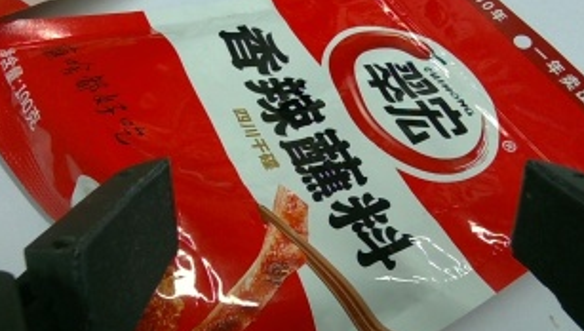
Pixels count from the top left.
Q: Give the depth of the shiny red pouch at (326, 143) relative to the camera. (in centimetres) Round it.
A: 15 cm.
Q: Give the depth of pixel (293, 236) relative to the camera. (in centimetres) Round it.
A: 12 cm.
Q: Give the depth of pixel (244, 255) relative to the camera. (in centimetres) Round it.
A: 11 cm.
Q: Give the depth of pixel (362, 124) relative to the camera. (in centimetres) Round it.
A: 16 cm.
Q: Give the depth of pixel (196, 272) relative to the camera. (in centimetres) Round it.
A: 10 cm.
Q: Give the depth of pixel (427, 240) relative to the camera. (in centimetres) Round it.
A: 14 cm.
Q: Which is closest to the camera between pixel (389, 25) and pixel (381, 274)?
A: Pixel (381, 274) is the nearer one.
